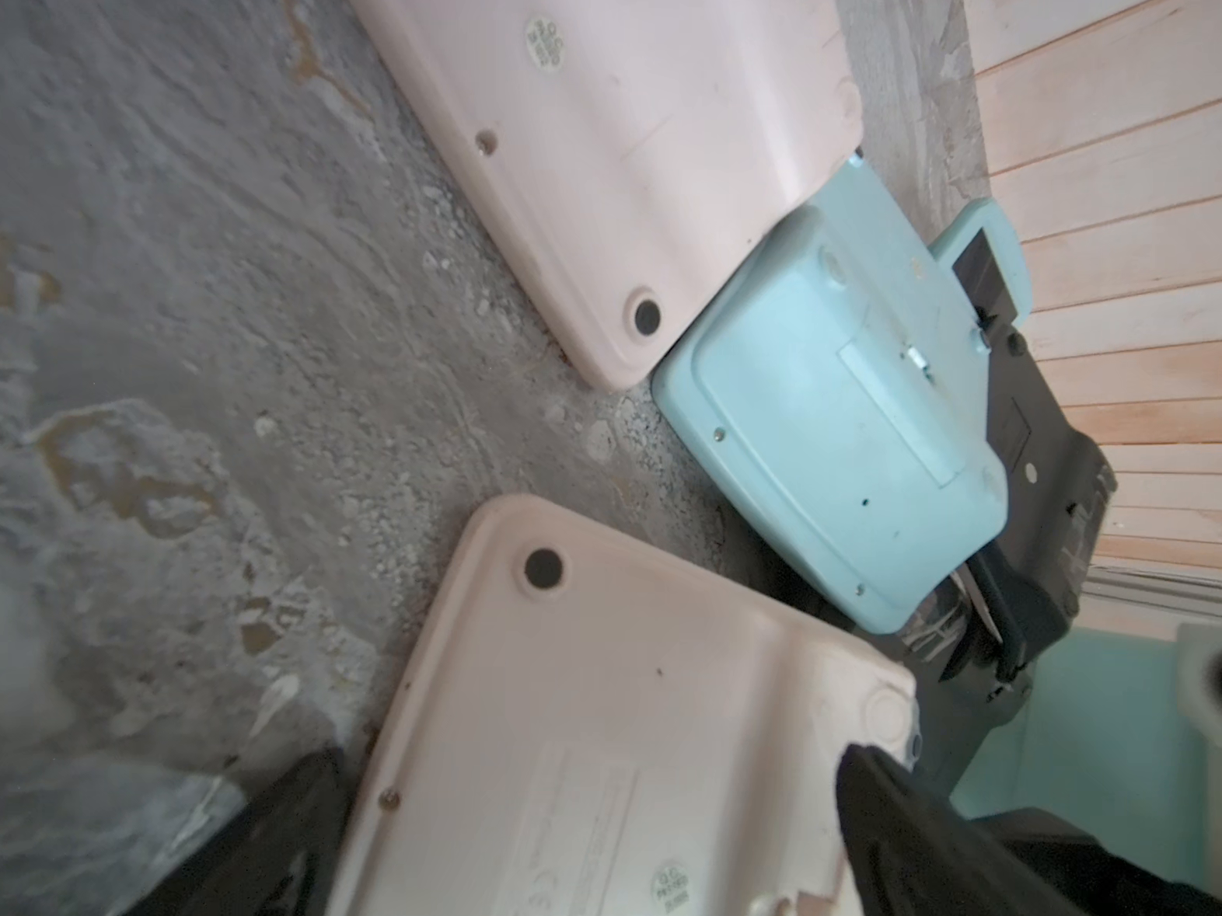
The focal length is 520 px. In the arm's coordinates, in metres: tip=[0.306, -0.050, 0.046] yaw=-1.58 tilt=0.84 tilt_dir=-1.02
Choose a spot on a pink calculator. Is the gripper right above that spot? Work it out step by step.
Pink calculator: pixel (585, 722)
Spot straight below the gripper: (555, 744)
Offset right in the image ≈ 0.006 m
Offset up in the image ≈ 0.002 m
Image right, in the arm's axes = (cos(yaw), sin(yaw)) = (cos(-1.58), sin(-1.58)) = (-0.009, -1.000)
Image up, in the arm's axes = (-sin(yaw), cos(yaw)) = (1.000, -0.009)
Move = offset right × image right + offset up × image up = 0.006 × (-0.009, -1.000) + 0.002 × (1.000, -0.009) = (0.002, -0.006) m
Goal = tip + move = (0.306, -0.050) + (0.002, -0.006) = (0.308, -0.056) m
Distance to move = √(0.002² + (-0.006)²) = 0.006 m
Lined up (within 0.02 m)? 0.006 < 0.02, so yes
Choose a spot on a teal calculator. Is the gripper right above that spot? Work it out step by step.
Teal calculator: pixel (829, 448)
Spot straight below the gripper: (555, 744)
Offset right in the image ≈ 0.089 m
Offset up in the image ≈ 0.053 m
Image right, in the arm's axes = (cos(yaw), sin(yaw)) = (cos(-1.58), sin(-1.58)) = (-0.009, -1.000)
Image up, in the arm's axes = (-sin(yaw), cos(yaw)) = (1.000, -0.009)
Move = offset right × image right + offset up × image up = 0.089 × (-0.009, -1.000) + 0.053 × (1.000, -0.009) = (0.052, -0.089) m
Goal = tip + move = (0.306, -0.050) + (0.052, -0.089) = (0.358, -0.139) m
Distance to move = √(0.052² + (-0.089)²) = 0.103 m
Lined up (within 0.02 m)? 0.103 ≥ 0.02, so no
